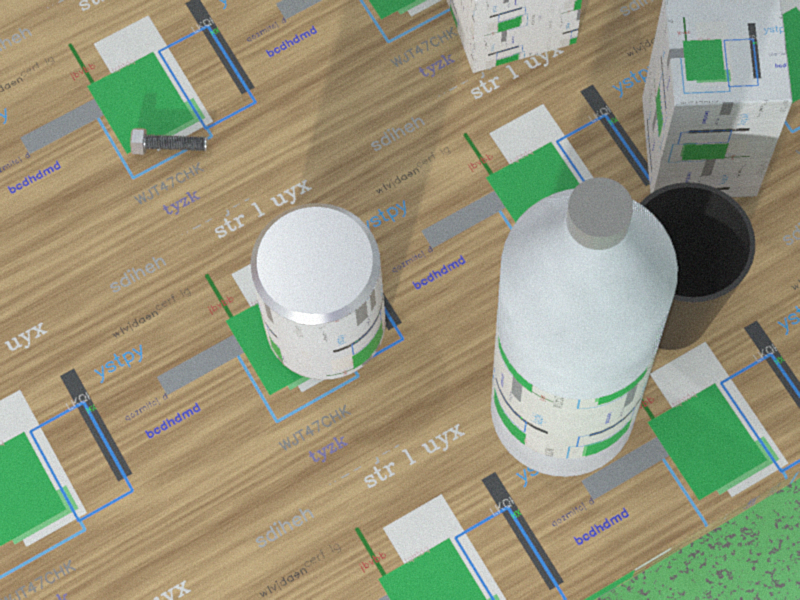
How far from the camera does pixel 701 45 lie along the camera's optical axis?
1124 millimetres

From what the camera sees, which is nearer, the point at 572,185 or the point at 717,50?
the point at 717,50

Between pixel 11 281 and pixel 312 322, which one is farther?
pixel 11 281

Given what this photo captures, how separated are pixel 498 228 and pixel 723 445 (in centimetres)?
19.6

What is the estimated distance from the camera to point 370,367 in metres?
1.21

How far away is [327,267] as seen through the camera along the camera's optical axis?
1.11m

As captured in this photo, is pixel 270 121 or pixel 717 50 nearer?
pixel 717 50

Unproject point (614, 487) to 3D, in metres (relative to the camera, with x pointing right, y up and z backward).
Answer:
(0.129, -0.113, -1.176)

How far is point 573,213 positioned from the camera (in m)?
0.90

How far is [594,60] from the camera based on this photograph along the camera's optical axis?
127.5 centimetres

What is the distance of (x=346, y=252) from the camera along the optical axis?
1.11 metres

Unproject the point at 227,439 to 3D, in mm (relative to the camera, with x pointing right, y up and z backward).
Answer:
(-105, -85, -1192)

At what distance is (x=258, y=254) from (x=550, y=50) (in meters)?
0.28

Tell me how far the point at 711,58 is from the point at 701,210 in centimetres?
8.8

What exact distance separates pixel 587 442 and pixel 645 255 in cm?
20.1

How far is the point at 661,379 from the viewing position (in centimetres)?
119.9

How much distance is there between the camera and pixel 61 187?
1.25 m
